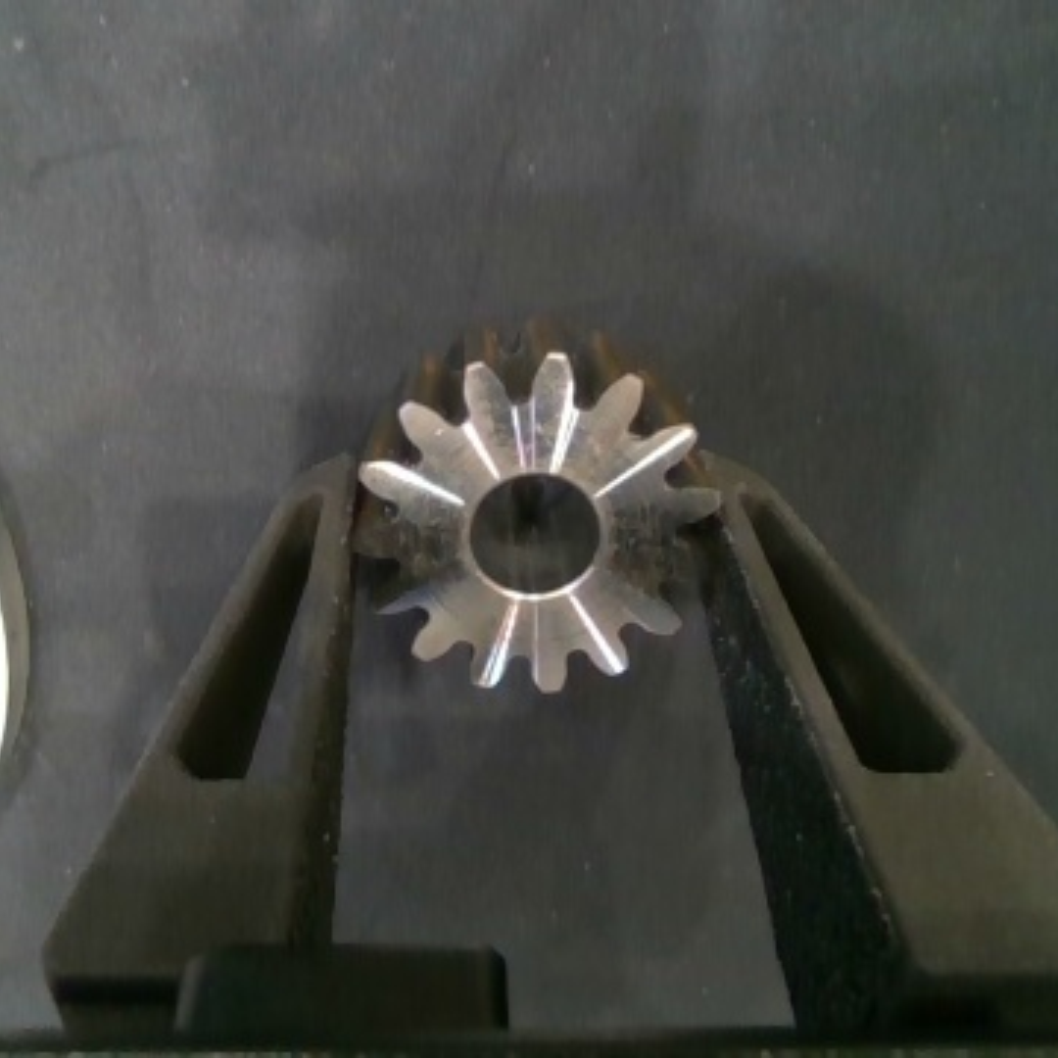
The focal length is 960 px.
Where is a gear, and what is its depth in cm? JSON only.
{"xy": [509, 574], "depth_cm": 11.7}
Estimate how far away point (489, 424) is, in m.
0.108
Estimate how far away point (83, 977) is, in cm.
6.4
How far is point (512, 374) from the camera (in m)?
0.113
